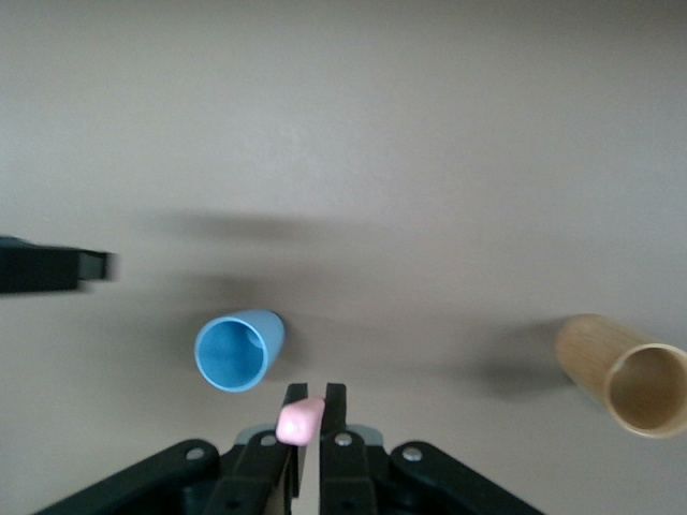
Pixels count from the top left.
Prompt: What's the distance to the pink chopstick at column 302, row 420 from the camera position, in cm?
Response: 12.5 centimetres

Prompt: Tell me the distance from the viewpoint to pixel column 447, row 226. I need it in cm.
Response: 48.6 centimetres

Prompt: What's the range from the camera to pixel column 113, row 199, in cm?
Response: 54.6 centimetres

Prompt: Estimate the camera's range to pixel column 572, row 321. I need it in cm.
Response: 46.6 centimetres

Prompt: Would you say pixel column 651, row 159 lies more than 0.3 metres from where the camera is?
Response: yep

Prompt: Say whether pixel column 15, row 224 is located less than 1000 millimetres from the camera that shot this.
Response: yep

